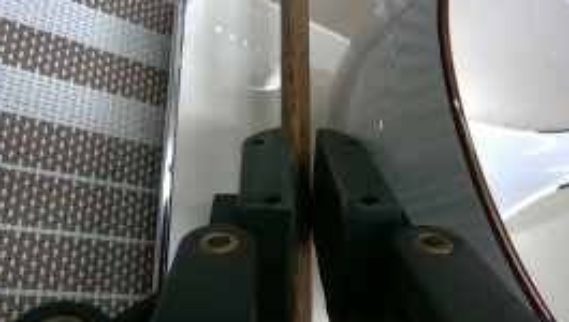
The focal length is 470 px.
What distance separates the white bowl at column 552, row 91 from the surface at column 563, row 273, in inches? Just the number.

2.3

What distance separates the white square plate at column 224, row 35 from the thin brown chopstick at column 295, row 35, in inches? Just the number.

1.6

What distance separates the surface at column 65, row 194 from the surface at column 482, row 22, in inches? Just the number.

4.9

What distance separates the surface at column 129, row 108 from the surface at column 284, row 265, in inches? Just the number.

2.4

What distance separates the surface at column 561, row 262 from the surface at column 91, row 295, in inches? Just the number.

5.7

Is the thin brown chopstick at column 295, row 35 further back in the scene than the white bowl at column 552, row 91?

nope

